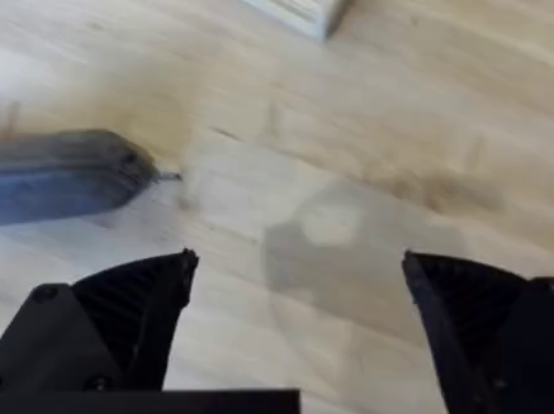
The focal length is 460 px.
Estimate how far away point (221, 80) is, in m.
0.471
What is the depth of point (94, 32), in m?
0.472
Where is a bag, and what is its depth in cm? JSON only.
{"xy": [17, 180], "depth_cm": 38.5}
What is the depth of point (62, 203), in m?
0.409
